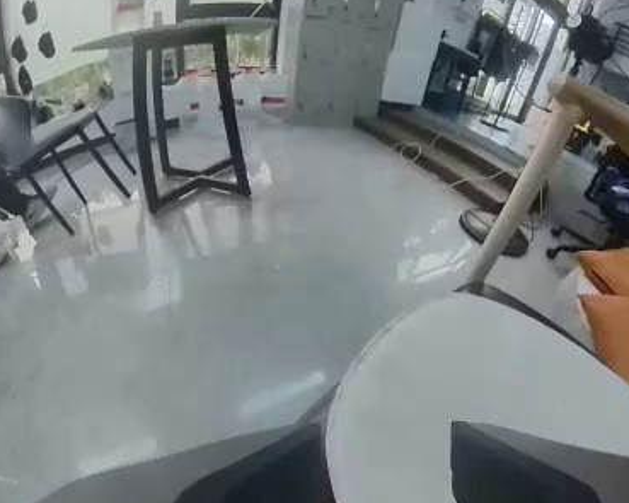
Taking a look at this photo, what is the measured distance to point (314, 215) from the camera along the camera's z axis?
1263mm

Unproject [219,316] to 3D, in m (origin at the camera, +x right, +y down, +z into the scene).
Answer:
(-0.304, 0.194, 0.808)

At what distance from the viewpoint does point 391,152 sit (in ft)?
7.00

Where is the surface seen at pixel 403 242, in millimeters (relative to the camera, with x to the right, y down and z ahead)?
(390, -46, 1114)

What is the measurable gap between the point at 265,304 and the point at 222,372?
254 millimetres

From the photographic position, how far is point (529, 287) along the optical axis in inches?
36.03

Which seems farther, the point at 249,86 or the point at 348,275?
the point at 249,86

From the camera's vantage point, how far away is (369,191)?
1.49 m

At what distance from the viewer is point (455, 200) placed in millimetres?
1519

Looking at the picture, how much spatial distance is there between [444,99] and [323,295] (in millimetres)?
3455

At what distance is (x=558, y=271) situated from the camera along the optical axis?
101.9cm

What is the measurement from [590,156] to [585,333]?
6.67 m

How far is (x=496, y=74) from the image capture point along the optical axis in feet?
9.97

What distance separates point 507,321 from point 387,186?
57.44 inches

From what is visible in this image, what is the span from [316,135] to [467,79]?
2655 millimetres

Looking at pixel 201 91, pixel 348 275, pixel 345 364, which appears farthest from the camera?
pixel 201 91

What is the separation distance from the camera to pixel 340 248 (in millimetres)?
1073

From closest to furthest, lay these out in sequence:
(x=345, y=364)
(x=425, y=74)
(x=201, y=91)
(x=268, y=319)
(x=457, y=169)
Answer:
(x=345, y=364) → (x=268, y=319) → (x=457, y=169) → (x=201, y=91) → (x=425, y=74)

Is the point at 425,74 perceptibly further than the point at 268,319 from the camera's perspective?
Yes

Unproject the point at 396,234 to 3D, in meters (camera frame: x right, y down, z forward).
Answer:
(0.372, -0.086, 1.164)

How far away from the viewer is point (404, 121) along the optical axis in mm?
2495

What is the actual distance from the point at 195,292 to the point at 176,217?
534 mm

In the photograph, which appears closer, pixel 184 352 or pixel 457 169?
pixel 184 352
